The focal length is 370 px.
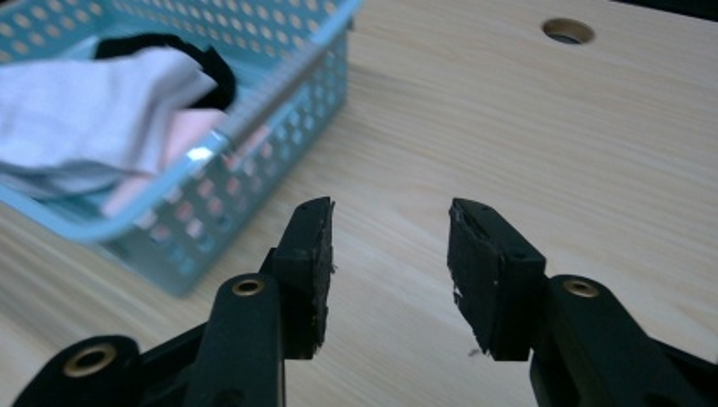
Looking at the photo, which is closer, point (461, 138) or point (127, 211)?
point (127, 211)

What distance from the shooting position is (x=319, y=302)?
0.250ft

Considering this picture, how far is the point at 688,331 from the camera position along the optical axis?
188mm

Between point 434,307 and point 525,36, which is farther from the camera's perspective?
point 525,36

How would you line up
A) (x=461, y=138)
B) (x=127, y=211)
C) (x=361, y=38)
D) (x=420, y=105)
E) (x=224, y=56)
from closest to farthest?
(x=127, y=211), (x=461, y=138), (x=420, y=105), (x=224, y=56), (x=361, y=38)

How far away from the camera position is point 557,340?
0.06m

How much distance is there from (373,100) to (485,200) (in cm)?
12.3

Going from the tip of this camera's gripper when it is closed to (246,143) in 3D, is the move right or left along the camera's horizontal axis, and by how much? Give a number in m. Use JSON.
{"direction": "left", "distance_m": 0.061}

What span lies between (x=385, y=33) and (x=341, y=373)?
30.9 centimetres

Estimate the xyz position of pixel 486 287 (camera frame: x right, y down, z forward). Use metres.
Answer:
(0.027, 0.018, 0.077)

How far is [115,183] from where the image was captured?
0.25 meters

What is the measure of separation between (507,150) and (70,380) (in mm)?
267

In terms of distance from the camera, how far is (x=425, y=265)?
8.33 inches

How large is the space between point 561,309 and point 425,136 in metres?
0.22

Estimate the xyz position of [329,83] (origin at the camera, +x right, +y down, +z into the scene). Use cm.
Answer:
(-2.0, -8.2, 25.3)

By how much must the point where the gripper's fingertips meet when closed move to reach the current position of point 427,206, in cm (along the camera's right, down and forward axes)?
(3.5, -0.5, 12.4)

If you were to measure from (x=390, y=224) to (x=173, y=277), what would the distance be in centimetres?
12.3

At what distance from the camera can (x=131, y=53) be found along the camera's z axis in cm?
30.3

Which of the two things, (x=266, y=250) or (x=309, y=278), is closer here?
(x=309, y=278)

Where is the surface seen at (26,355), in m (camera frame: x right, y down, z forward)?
(-0.167, 0.077, 0.185)

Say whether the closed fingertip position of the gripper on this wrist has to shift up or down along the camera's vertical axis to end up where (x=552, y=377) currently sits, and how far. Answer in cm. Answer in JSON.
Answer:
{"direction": "down", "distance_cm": 2.5}

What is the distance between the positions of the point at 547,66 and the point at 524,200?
6.25 inches

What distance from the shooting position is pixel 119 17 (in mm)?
358

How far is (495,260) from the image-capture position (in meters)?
0.07

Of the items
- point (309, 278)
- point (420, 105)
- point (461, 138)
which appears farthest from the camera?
point (420, 105)

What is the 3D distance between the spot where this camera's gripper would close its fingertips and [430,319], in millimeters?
102

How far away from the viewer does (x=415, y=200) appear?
238mm
